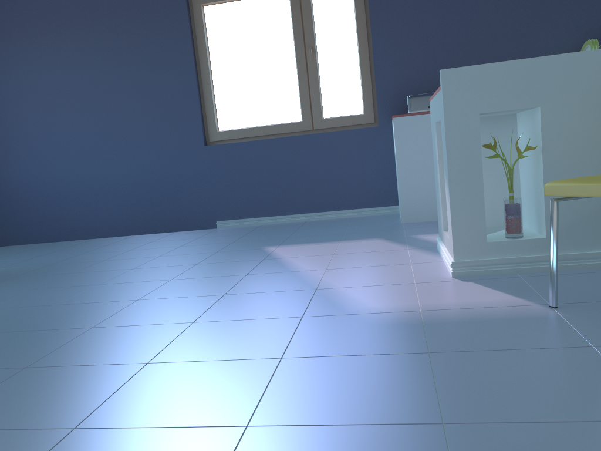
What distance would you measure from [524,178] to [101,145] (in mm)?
3625

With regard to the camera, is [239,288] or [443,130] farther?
[239,288]

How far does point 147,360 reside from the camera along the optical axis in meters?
1.49

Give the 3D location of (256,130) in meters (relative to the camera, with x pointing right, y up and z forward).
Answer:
(-0.37, 0.80, 4.38)

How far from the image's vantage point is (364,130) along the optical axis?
419 centimetres

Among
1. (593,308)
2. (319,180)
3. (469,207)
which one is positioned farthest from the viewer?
(319,180)

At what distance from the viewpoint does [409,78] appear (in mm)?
4075

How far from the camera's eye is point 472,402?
106 centimetres

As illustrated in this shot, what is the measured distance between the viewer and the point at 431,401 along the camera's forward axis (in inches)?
42.5

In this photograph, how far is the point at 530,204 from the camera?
7.13ft

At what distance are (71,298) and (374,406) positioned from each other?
1.78m

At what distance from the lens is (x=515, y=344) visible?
1.33m

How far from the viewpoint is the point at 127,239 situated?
443 centimetres

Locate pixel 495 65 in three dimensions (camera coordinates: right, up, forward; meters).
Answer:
(0.72, 0.59, 1.93)

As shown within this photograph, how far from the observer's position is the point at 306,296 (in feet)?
6.55

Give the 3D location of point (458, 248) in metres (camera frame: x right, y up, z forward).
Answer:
(0.62, -0.09, 2.05)

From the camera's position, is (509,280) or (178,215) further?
(178,215)

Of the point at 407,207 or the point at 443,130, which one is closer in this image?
the point at 443,130

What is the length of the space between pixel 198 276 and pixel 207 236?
4.99ft

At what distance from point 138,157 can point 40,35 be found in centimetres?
135

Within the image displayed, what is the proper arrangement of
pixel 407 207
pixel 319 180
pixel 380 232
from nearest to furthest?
pixel 380 232
pixel 407 207
pixel 319 180

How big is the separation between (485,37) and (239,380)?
357 centimetres

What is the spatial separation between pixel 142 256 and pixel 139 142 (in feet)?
4.86
